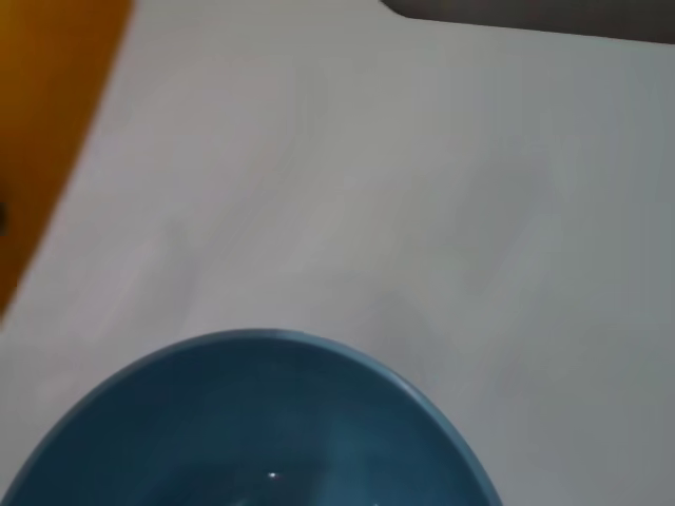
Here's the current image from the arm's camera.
Query: How far does the surface at (368, 280) lie from the point of view of this shot? In cm, please. Tell me briefly.
Result: Depth: 35.4 centimeters.
Query: Please determine how far apart the surface at (521, 339) and the surface at (614, 188) are. In cm, please. Tell me briefly.
Result: Best guess: 10.8 centimeters.
Query: Given the surface at (500, 118) and the surface at (566, 407), return the one farther from the camera. Tell me briefly.
Result: My answer is the surface at (500, 118).
Query: Is the surface at (614, 188) less than 63 centimeters out from the lens? True or false?
Result: True.
